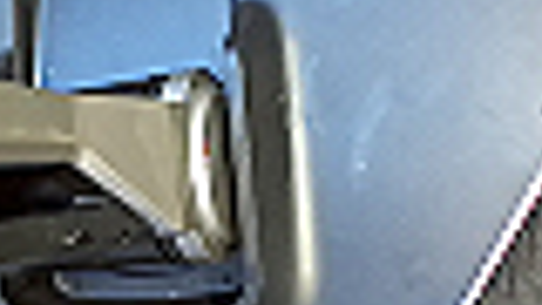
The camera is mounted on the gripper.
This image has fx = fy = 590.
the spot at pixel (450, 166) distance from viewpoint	0.39 metres
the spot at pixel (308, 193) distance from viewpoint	0.41 metres
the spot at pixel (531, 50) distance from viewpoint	0.39 metres
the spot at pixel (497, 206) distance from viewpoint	0.38 metres
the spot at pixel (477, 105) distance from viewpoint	0.39 metres
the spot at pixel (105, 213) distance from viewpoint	0.29 metres
